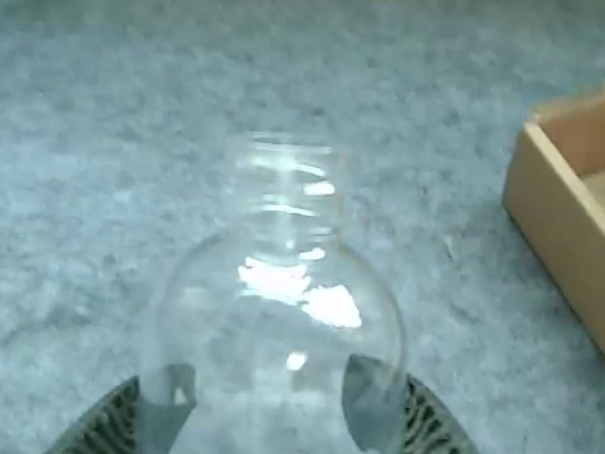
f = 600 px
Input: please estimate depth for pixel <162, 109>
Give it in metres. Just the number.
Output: 0.282
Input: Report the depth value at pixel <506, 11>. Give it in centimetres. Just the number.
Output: 31.1
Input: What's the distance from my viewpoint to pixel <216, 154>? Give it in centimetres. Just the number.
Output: 26.5
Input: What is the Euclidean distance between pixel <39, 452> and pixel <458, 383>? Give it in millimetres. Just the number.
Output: 141
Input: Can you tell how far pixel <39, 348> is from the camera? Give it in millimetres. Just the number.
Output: 213
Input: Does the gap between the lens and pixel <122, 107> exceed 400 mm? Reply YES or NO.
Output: NO
